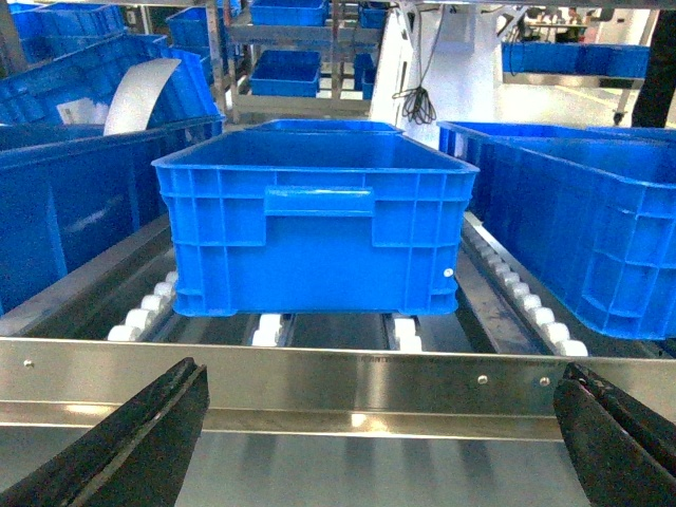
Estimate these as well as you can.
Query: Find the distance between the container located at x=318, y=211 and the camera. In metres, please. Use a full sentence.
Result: The range from the camera to the container located at x=318, y=211 is 0.402 m.
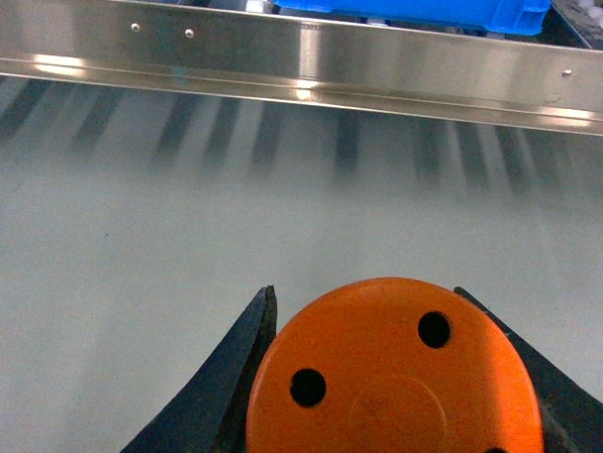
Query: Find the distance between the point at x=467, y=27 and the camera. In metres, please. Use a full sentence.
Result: The range from the camera to the point at x=467, y=27 is 0.474 m.
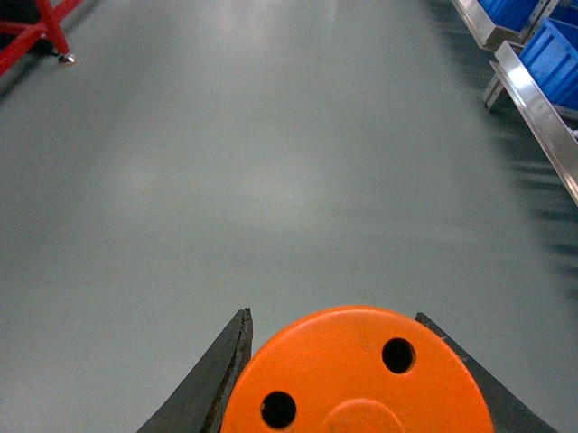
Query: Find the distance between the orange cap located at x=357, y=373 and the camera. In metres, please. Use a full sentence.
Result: The range from the camera to the orange cap located at x=357, y=373 is 0.062 m.
